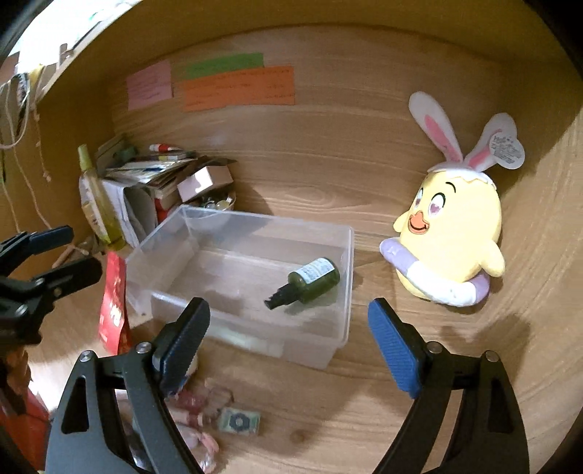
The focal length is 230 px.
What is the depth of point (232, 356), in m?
0.216
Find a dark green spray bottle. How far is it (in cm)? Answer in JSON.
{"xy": [316, 277], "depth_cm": 25.1}
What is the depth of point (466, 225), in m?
0.179
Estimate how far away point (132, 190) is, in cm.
29.0
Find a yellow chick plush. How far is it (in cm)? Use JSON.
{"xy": [444, 252], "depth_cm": 19.7}
